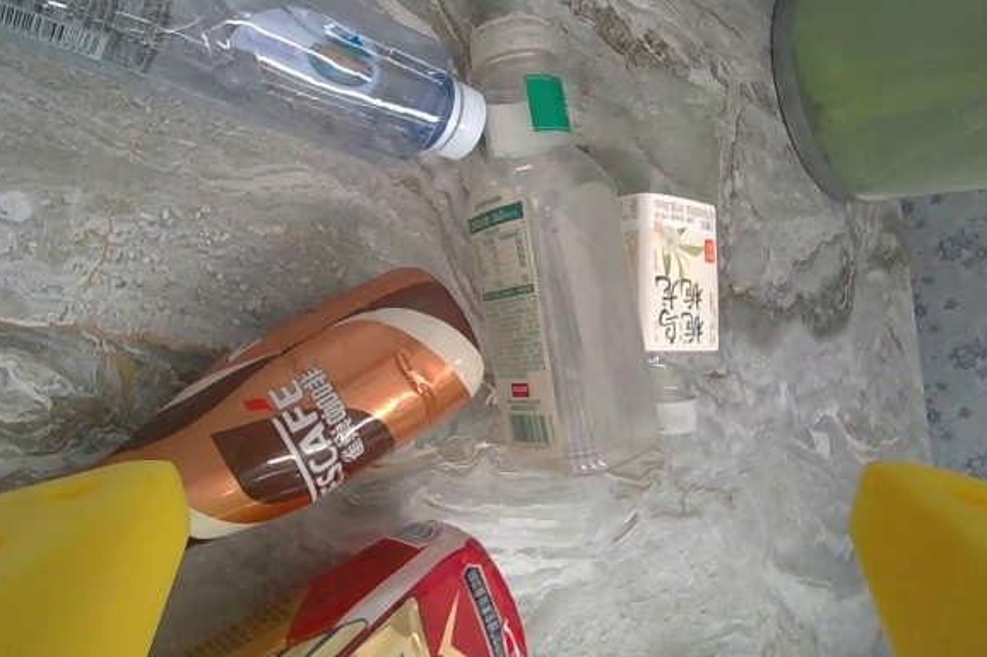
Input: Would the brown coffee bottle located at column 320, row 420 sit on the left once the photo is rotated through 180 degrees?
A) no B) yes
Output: A) no
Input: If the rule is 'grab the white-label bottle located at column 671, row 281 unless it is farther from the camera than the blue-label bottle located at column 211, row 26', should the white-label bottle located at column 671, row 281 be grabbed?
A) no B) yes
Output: A) no
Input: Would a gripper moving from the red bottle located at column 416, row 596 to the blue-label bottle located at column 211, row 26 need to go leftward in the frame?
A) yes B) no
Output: A) yes
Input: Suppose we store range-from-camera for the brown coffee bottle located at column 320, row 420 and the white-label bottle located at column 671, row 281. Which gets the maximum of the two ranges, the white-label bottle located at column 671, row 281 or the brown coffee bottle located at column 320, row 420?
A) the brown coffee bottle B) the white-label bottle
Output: B) the white-label bottle
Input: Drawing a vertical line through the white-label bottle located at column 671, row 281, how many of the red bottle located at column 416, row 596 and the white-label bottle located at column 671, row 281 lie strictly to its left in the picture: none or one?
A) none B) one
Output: B) one
